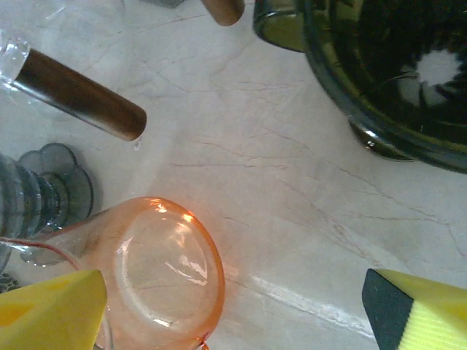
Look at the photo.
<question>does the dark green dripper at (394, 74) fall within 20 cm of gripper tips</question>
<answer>Yes</answer>
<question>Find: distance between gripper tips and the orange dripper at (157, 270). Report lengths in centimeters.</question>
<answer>Around 12.4 cm, I'd say.</answer>
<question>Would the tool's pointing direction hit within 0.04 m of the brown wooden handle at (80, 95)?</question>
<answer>No</answer>
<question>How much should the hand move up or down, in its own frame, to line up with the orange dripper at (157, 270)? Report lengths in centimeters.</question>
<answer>It's 7.6 cm down.</answer>
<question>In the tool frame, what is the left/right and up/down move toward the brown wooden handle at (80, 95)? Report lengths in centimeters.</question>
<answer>It's 7.5 cm left and 4.7 cm up.</answer>
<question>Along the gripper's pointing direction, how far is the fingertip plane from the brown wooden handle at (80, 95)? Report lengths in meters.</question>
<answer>0.073 m.</answer>
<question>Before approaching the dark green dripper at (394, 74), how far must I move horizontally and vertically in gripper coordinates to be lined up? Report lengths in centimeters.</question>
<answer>Go 7.6 cm right and 5.6 cm up.</answer>
